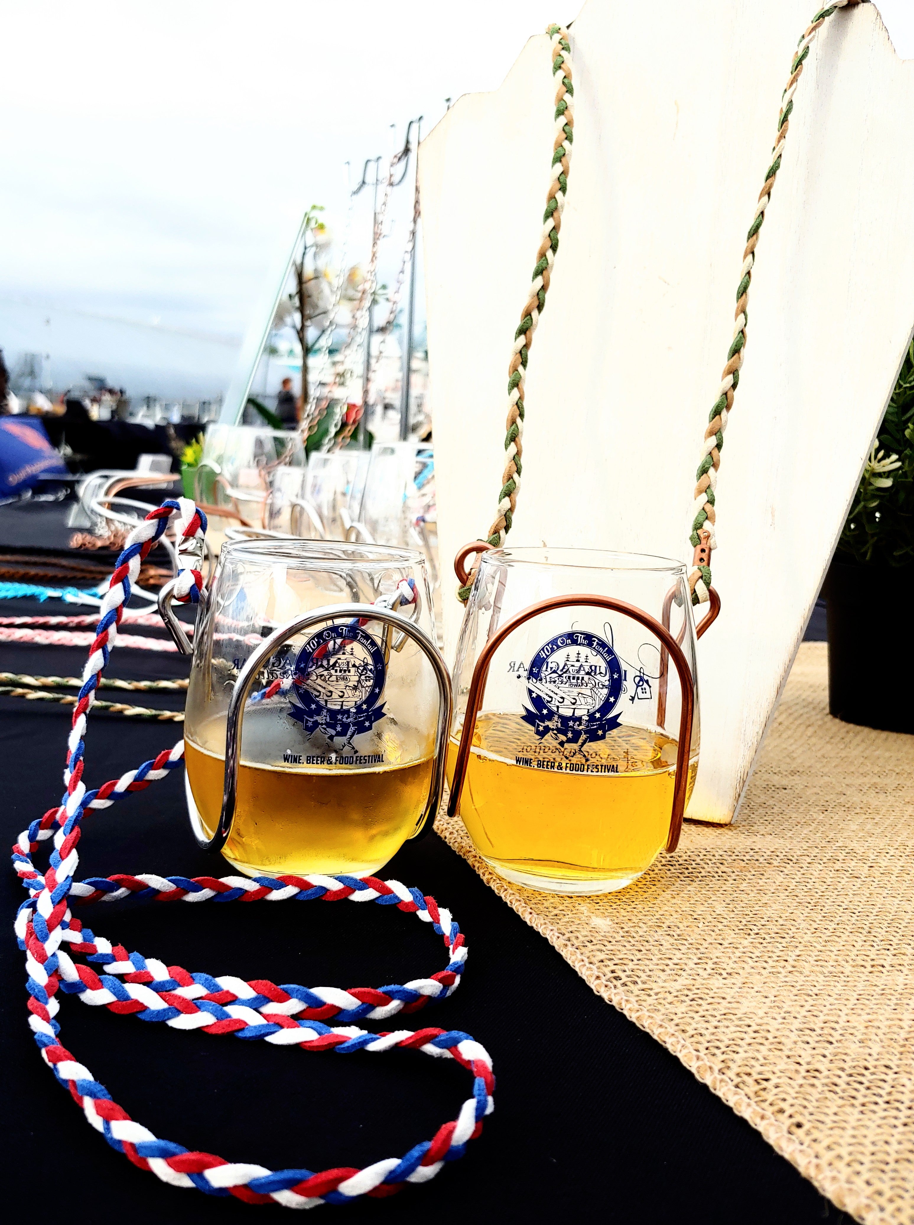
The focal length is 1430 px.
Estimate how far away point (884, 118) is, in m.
0.516
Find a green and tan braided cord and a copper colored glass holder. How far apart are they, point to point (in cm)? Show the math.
Green and tan braided cord: pixel (536, 295), depth ≈ 53.5 cm
Copper colored glass holder: pixel (611, 607), depth ≈ 44.5 cm
Offset in the image plane ≈ 11.8 cm
Depth offset = 53.5 − 44.5 = 9.0 cm
Straight-line distance = √(offset in the image plane² + depth offset²) = √(11.8² + 9.0²) = 14.8 cm
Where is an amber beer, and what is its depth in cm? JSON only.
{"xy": [567, 803], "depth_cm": 44.7}
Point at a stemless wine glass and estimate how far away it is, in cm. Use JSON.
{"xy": [574, 714], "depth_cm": 44.5}
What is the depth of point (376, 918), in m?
0.437
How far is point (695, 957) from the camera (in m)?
0.424
